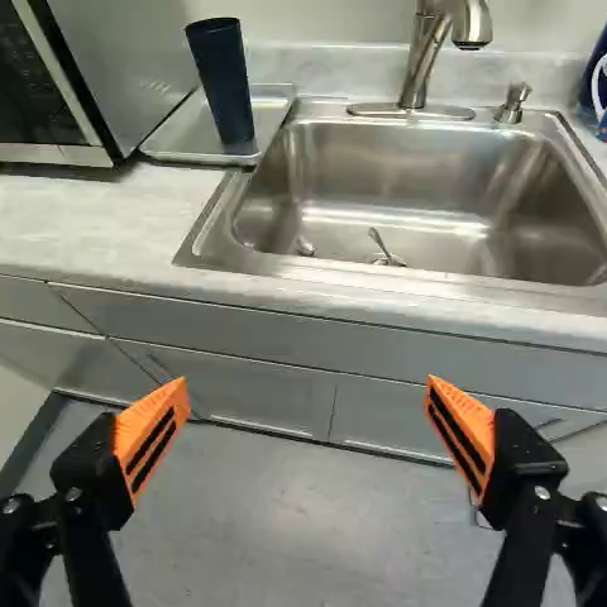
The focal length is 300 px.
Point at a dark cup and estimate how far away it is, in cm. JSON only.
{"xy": [214, 38], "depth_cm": 44.8}
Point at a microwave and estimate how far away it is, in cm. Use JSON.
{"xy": [27, 81], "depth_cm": 40.1}
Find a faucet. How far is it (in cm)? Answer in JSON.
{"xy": [464, 18], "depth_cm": 36.7}
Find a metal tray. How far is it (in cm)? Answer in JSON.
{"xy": [186, 138], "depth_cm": 60.2}
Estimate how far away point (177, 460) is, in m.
1.07
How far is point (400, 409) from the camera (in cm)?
65.1
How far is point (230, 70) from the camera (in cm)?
48.9
